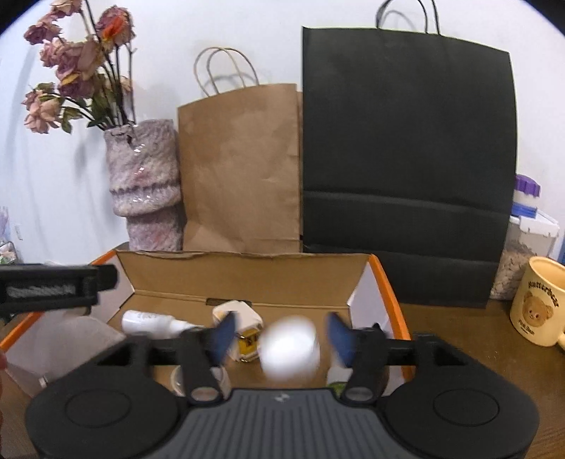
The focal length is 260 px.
> Camera-to-point at (345, 177) range? Give it in centimetres.
about 26.8 cm
> What's the range from the camera to the point at (178, 177)? Give it in centimetres.
about 39.6 cm
> Is it the case that the point at (380, 48) is closer to the camera than the point at (243, 179)?
yes
> Between the point at (201, 40) and the point at (376, 55), which is nearer the lens?
the point at (376, 55)
> Measure the point at (429, 157) to the point at (376, 55), straight line. Give it in centimetres.
about 12.4 cm
